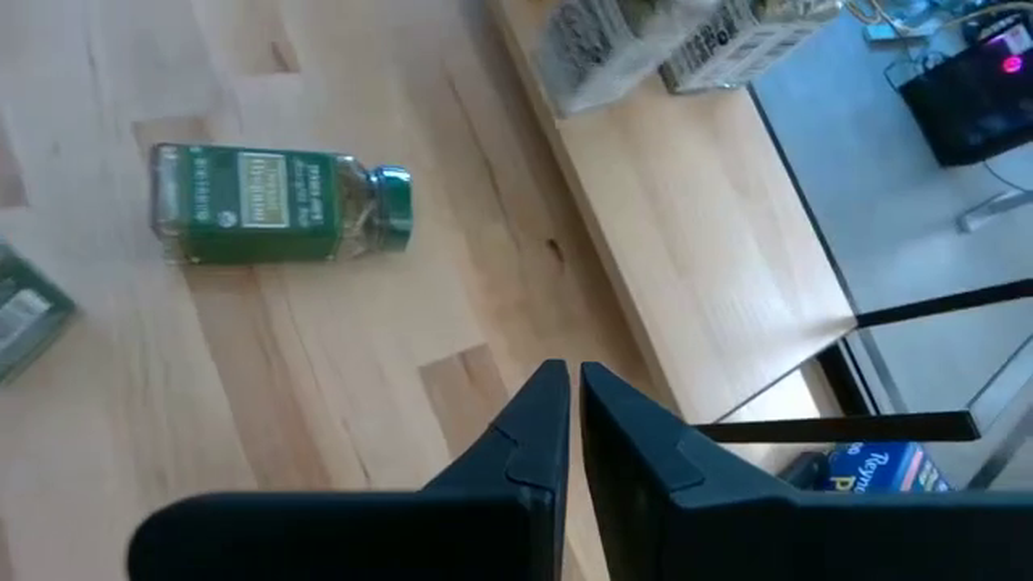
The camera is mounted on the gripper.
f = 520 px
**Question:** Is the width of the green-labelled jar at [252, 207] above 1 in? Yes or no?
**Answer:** Yes.

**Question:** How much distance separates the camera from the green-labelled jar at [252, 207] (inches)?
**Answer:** 9 in.

